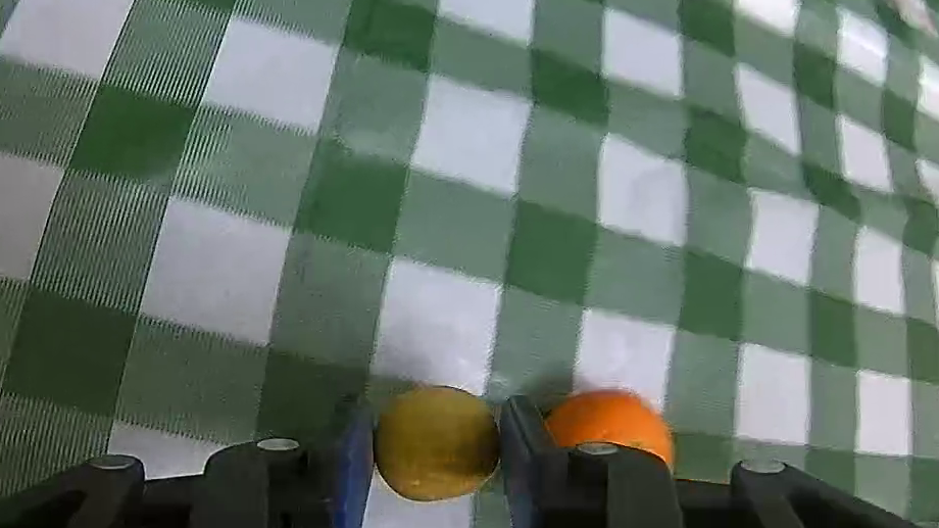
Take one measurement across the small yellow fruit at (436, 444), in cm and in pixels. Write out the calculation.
Real span ~ 2.3 cm
Edge pixels: (436, 387), (436, 499)
Span in the image = 499 - 387 = 112 px
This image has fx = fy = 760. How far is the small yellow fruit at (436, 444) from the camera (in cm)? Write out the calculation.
Distance = focal length * real span / span in the image = 760 * 2.3 / 112 = 15.6 cm
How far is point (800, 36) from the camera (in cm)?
30.2
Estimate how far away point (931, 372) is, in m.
0.269
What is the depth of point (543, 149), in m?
0.233
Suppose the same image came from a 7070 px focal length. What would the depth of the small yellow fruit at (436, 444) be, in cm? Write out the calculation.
Distance = focal length * real span / span in the image = 7070 * 2.3 / 112 = 145.2 cm
